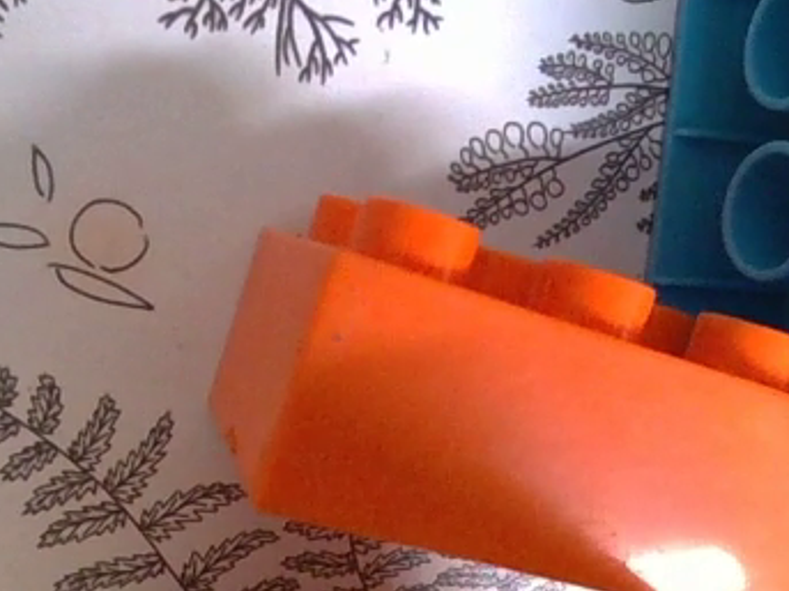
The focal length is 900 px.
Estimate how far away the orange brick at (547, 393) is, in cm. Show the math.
Real size ≈ 2.3 cm
Opposite edges: (499, 562), (583, 267)
Size in pixels = √((583 − 499)² + (562 − 267)²) = 307 px
Distance from the camera = focal length × real size / size in pixels = 900 × 2.3 / 307 = 6.7 cm
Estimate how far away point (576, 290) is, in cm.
6.9
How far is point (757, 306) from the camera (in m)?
0.100
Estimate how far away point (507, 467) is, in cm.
6.6
